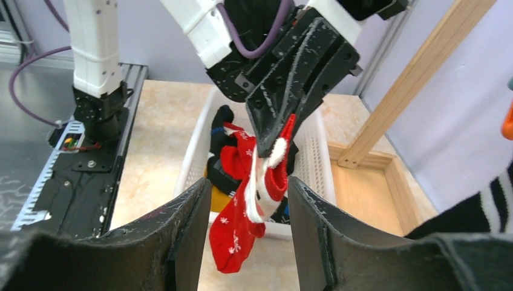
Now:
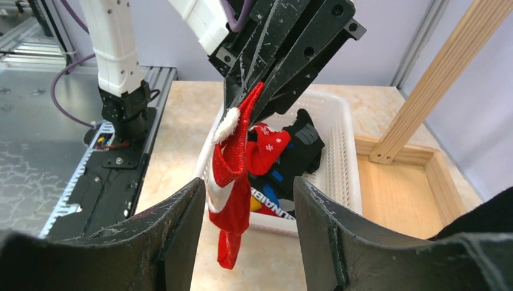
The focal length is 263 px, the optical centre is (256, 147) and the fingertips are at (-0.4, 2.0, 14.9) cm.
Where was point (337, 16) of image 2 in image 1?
[346, 60]
